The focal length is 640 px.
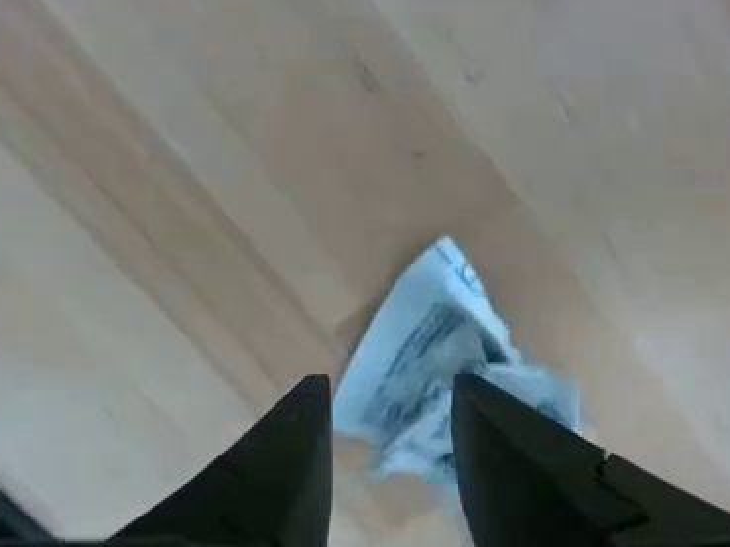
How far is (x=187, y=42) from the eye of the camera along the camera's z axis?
0.358ft

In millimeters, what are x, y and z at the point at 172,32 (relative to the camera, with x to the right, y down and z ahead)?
(-33, -41, 109)

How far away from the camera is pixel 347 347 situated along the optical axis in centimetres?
12.8

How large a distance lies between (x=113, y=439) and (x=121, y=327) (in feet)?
0.100

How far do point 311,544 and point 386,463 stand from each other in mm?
55

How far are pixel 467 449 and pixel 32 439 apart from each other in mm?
109

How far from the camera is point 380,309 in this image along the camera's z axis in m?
0.122

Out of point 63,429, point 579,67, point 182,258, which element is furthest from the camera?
point 63,429

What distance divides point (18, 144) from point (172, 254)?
1.38 inches

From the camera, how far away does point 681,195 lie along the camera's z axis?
10.8 centimetres

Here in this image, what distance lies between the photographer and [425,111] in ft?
0.356

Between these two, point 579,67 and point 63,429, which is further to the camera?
point 63,429

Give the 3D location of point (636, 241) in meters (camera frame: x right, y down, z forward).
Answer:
(0.047, -0.006, 0.112)

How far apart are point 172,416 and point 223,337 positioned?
25 mm

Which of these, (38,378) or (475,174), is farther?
(38,378)

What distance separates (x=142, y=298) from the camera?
129 mm

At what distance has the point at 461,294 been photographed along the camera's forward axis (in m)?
0.116

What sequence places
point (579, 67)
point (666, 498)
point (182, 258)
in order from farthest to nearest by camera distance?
point (182, 258) > point (579, 67) > point (666, 498)

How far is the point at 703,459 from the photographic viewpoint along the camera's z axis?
0.127 meters

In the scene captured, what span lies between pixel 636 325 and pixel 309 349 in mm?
62

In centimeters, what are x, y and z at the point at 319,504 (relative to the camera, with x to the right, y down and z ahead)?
(-0.6, 3.1, 8.3)

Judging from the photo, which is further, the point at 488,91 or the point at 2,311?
the point at 2,311

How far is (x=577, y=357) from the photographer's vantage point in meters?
0.122
